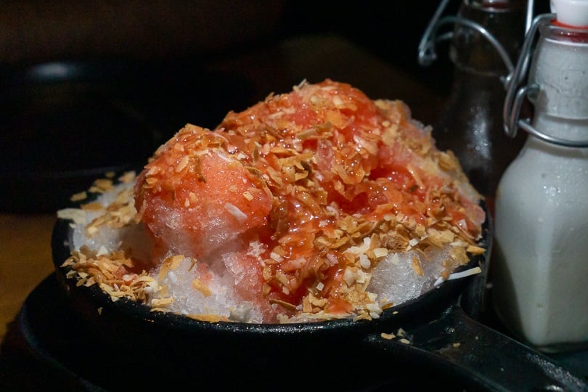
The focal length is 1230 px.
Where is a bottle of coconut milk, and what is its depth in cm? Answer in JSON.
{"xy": [568, 181], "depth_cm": 47.1}
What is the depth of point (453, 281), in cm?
41.9
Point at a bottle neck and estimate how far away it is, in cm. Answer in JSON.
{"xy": [576, 80], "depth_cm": 45.7}
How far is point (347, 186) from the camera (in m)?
0.443
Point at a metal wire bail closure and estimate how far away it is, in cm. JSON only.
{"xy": [534, 88], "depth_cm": 47.0}
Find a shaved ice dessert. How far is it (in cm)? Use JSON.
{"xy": [281, 213], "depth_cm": 42.8}
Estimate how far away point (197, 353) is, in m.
0.402
